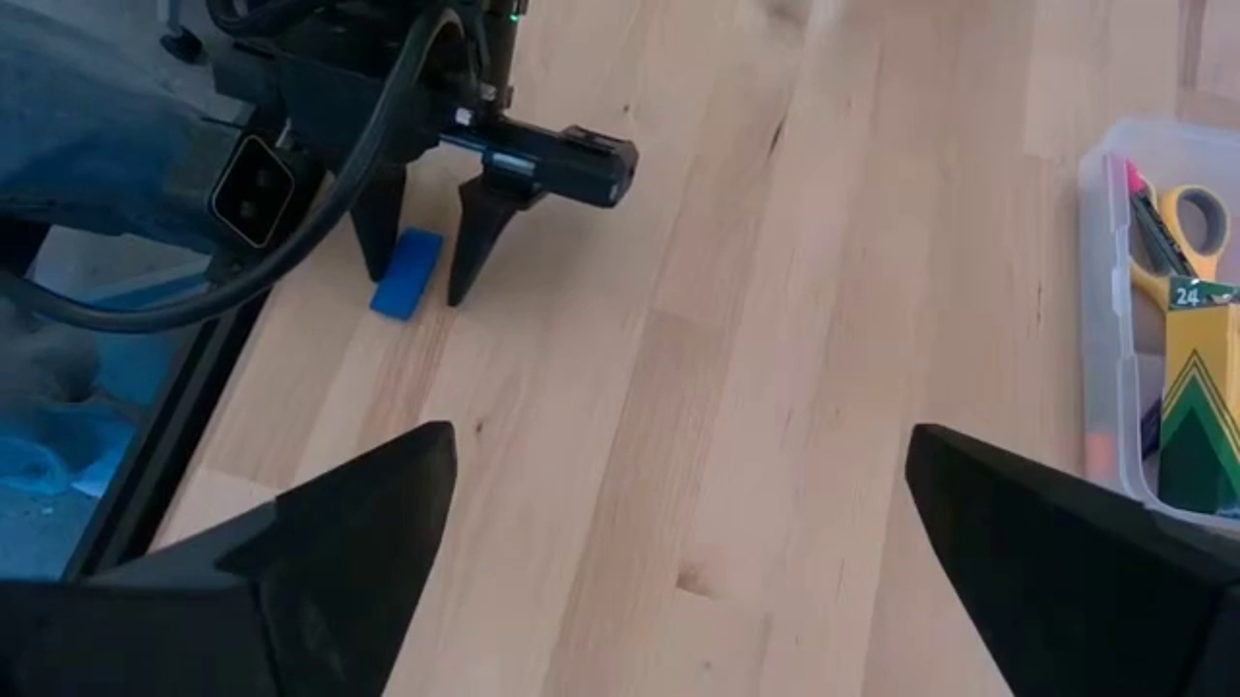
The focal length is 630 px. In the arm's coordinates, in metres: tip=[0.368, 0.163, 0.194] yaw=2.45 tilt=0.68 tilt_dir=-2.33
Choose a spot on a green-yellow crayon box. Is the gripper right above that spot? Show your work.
Green-yellow crayon box: at (1200, 390)
Spot straight below the gripper: (616, 520)
Offset right in the picture ≈ 0.275 m
Offset up in the picture ≈ 0.059 m
Picture right, in the arm's axes = (cos(yaw), sin(yaw)) = (cos(2.45), sin(2.45)) = (-0.770, 0.638)
Picture up, in the arm's axes = (-sin(yaw), cos(yaw)) = (-0.638, -0.770)
Move = offset right × picture right + offset up × picture up = 0.275 × (-0.770, 0.638) + 0.059 × (-0.638, -0.770) = (-0.249, 0.130) m
New position = tip + move = (0.368, 0.163) + (-0.249, 0.130) = (0.119, 0.293) m
Distance to move = √((-0.249)² + 0.130²) = 0.281 m
Lined up (within 0.02 m)? 0.281 ≥ 0.02, so no
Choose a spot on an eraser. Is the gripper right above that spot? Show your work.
Eraser: at (403, 273)
Spot straight below the gripper: (616, 520)
Offset right in the picture ≈ -0.111 m
Offset up in the picture ≈ 0.122 m
Picture right, in the arm's axes = (cos(yaw), sin(yaw)) = (cos(2.45), sin(2.45)) = (-0.770, 0.638)
Picture up, in the arm's axes = (-sin(yaw), cos(yaw)) = (-0.638, -0.770)
Move = offset right × picture right + offset up × picture up = -0.111 × (-0.770, 0.638) + 0.122 × (-0.638, -0.770) = (0.008, -0.165) m
New position = tip + move = (0.368, 0.163) + (0.008, -0.165) = (0.376, -0.002) m
Distance to move = √(0.008² + (-0.165)²) = 0.165 m
Lined up (within 0.02 m)? 0.165 ≥ 0.02, so no
